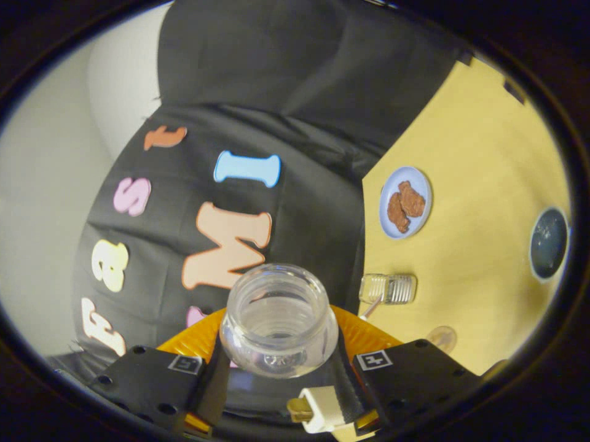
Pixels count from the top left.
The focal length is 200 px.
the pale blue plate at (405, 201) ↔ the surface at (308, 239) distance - 15.4 inches
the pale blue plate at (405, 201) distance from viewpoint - 18.2 inches
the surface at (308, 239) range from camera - 29.3 inches
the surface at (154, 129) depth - 40.3 inches
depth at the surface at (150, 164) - 33.5 inches
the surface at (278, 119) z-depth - 41.1 inches
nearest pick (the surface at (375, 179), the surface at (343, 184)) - the surface at (375, 179)
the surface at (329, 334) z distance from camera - 3.6 inches
